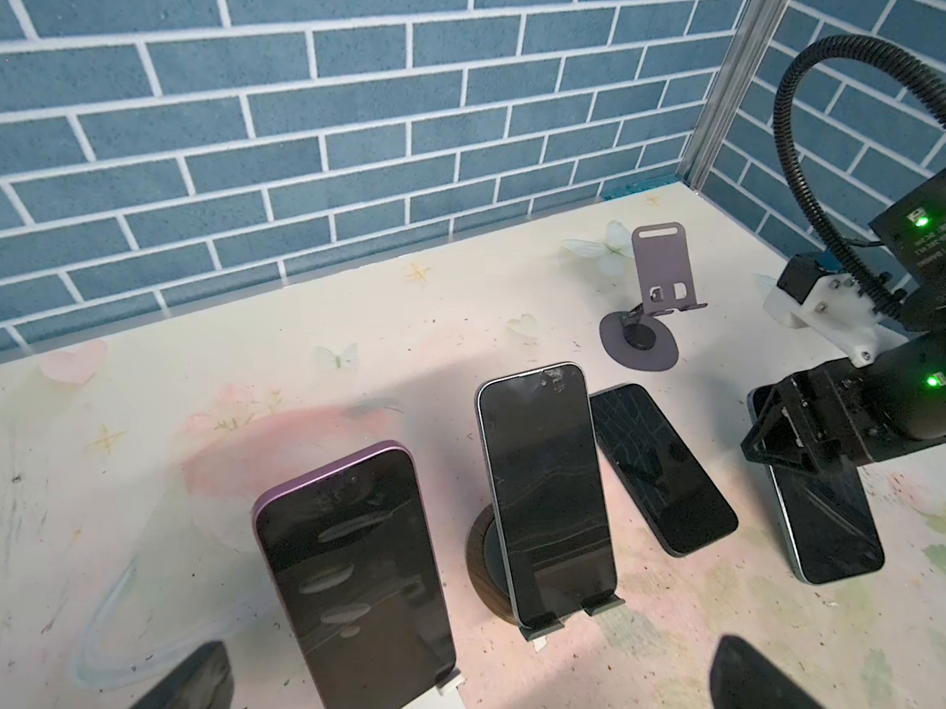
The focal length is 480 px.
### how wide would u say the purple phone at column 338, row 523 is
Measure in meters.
0.068 m

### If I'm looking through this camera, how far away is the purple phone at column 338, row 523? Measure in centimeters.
20.9 cm

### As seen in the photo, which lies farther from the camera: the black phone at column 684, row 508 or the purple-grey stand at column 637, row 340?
the purple-grey stand

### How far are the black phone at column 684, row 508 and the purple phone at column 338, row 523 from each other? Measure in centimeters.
29.7 cm

